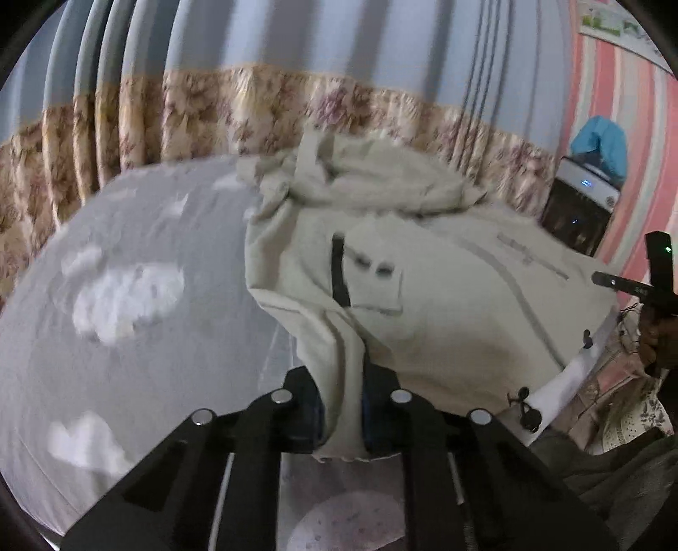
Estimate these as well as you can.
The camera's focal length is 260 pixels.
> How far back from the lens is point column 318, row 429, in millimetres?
70 millimetres
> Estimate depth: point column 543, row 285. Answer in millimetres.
263 millimetres
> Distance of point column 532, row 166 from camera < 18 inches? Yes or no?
no
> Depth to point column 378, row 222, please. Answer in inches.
12.0 inches
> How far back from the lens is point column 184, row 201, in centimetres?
31.8 centimetres
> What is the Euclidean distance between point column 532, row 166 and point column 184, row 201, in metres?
1.244 metres
